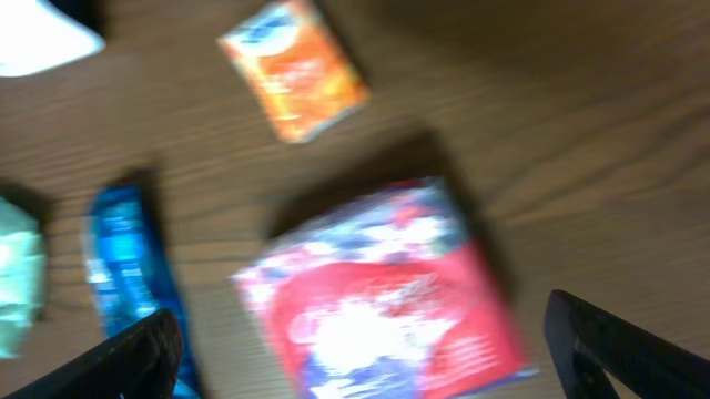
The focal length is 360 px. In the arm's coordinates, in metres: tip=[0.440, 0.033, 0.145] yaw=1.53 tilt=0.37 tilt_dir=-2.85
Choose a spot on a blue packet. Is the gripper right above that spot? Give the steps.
Blue packet: at (129, 276)
Going straight down, the gripper lands at: (375, 250)
Error right in the picture ≈ -0.169 m
Error up in the picture ≈ -0.031 m
Picture right, in the arm's axes = (cos(yaw), sin(yaw)) = (cos(1.53), sin(1.53)) = (0.041, 0.999)
Picture up, in the arm's axes = (-sin(yaw), cos(yaw)) = (-0.999, 0.041)
Move = error right * picture right + error up * picture up = -0.169 * (0.041, 0.999) + (-0.031) * (-0.999, 0.041) = (0.024, -0.170) m
Goal = tip + move = (0.440, 0.033) + (0.024, -0.170) = (0.464, -0.137) m
Distance to move = sqrt(0.024^2 + (-0.170)^2) = 0.172 m
Lined up (within 0.02 m)? 0.172 >= 0.02, so no
